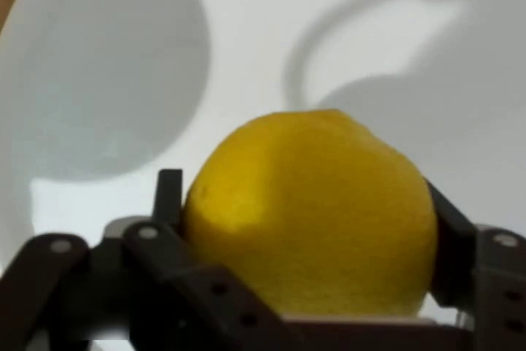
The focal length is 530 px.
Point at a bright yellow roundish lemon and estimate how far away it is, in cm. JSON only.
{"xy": [314, 219], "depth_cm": 12.6}
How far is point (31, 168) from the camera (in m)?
0.196
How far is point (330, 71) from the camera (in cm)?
20.7
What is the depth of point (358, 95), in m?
0.213
